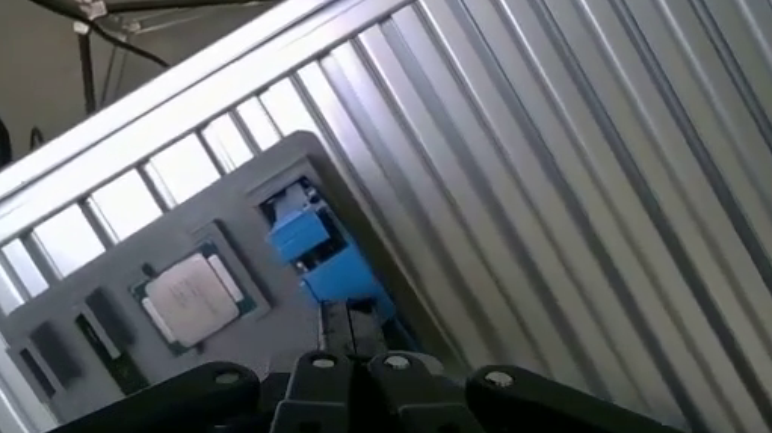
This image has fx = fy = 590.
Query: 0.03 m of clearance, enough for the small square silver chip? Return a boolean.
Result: False
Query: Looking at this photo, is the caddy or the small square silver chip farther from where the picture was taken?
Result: The small square silver chip sits farther back.
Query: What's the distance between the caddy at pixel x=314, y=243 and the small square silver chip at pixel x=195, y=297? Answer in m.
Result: Estimated: 0.167 m.
